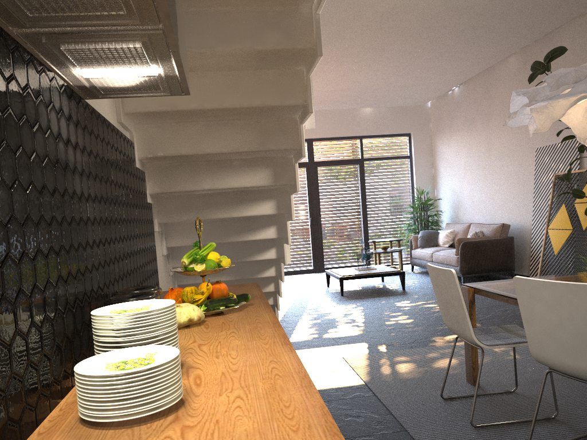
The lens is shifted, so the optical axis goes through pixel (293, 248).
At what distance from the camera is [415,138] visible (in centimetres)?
1116

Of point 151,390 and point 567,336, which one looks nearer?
point 151,390

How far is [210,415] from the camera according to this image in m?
1.05

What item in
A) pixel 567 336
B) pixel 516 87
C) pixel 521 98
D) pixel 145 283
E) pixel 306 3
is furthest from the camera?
pixel 516 87

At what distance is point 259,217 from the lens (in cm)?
361

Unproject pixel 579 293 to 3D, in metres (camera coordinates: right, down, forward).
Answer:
(1.19, 0.19, 2.12)

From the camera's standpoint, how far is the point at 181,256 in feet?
12.6

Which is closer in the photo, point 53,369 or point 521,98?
point 53,369

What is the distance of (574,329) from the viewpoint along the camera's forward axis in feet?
7.20

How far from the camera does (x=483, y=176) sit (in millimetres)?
9154

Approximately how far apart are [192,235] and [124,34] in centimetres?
248

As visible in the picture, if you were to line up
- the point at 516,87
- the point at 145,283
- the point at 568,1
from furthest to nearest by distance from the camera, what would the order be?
the point at 516,87 > the point at 568,1 > the point at 145,283

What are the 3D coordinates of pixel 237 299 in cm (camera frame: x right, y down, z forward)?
(-25, 23, 224)

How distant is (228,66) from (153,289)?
3.68ft

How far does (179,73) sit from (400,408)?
256cm

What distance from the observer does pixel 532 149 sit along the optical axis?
25.2ft

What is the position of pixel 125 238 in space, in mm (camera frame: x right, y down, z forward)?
(-711, -39, 2145)

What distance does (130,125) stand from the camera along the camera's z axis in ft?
8.19

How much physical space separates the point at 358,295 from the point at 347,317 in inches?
61.4

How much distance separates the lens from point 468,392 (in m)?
3.44

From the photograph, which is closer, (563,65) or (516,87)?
(563,65)

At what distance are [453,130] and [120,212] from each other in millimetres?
9231

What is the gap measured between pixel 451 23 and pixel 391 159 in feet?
17.3
